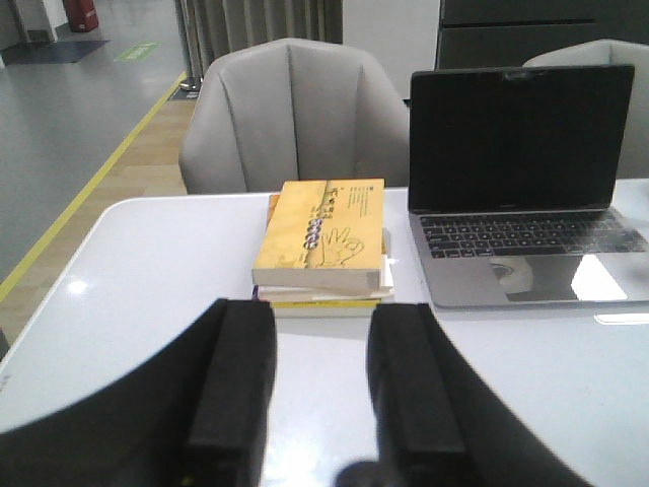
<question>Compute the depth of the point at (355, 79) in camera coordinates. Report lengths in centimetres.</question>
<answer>103.7 cm</answer>
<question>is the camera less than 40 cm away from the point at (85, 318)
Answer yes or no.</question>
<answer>No</answer>
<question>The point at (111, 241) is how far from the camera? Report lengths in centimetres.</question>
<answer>71.7 cm</answer>
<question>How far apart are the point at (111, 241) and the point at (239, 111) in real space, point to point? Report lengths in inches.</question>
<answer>16.6 in</answer>
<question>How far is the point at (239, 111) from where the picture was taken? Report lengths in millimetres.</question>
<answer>1026 mm</answer>
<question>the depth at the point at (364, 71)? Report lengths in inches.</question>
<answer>40.8 in</answer>
